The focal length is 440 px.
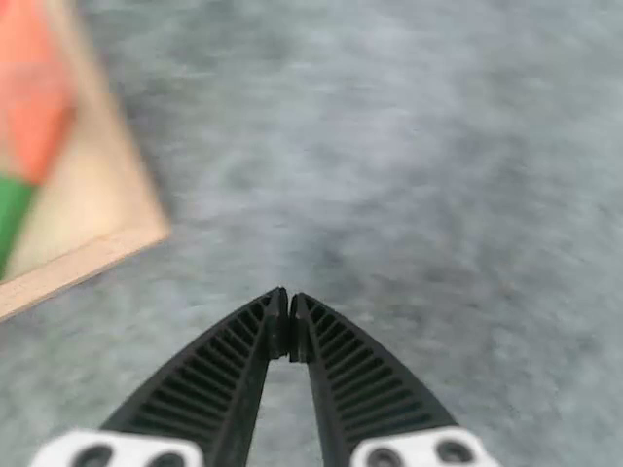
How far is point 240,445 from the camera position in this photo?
9.1cm

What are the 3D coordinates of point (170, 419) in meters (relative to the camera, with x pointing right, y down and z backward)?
(-0.028, 0.035, -0.082)

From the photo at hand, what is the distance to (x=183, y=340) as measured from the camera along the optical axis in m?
0.162

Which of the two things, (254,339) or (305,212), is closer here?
(254,339)

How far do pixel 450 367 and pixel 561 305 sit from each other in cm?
5.1

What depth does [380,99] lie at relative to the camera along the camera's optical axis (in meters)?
0.172

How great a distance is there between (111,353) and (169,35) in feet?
0.398

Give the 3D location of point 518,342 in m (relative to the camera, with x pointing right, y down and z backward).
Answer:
(0.076, 0.042, -0.170)

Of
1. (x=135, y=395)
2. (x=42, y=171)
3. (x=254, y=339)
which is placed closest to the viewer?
(x=135, y=395)

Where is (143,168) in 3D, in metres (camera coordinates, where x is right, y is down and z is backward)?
(-0.067, -0.024, -0.164)

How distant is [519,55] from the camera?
178mm

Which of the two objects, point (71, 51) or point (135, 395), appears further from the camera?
point (71, 51)

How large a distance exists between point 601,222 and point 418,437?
14.3 centimetres

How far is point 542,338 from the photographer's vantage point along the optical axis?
6.74 inches

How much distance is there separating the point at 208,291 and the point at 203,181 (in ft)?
0.136

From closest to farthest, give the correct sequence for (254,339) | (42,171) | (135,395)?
(135,395), (254,339), (42,171)

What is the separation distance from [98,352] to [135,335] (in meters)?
0.014

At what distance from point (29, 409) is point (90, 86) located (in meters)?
0.117

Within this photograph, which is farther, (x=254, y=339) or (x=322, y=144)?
(x=322, y=144)

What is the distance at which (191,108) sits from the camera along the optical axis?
0.549 feet

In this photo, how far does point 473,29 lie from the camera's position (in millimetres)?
178

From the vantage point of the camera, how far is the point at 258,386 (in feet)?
0.351

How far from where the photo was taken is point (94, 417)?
157 mm
